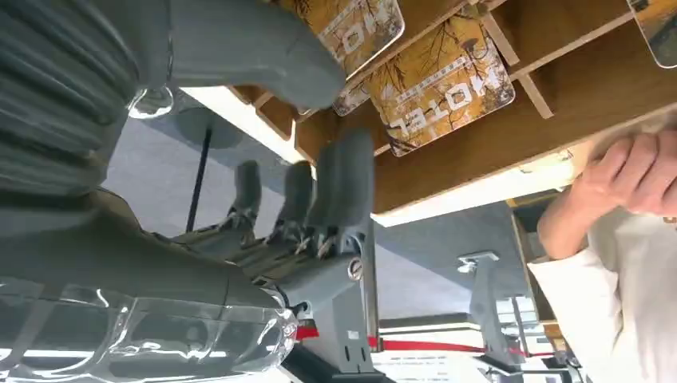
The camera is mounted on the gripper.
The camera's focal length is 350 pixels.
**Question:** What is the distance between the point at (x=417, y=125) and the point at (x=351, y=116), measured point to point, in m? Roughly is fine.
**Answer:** From the point at (x=417, y=125) to the point at (x=351, y=116) it is 0.05 m.

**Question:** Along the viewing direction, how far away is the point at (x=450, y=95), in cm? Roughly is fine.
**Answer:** In camera coordinates, the point at (x=450, y=95) has a depth of 13 cm.

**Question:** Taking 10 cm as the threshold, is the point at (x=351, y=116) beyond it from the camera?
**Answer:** Yes.

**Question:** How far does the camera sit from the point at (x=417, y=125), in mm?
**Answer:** The point at (x=417, y=125) sits 144 mm from the camera.

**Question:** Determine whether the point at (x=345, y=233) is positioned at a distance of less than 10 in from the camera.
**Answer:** Yes.

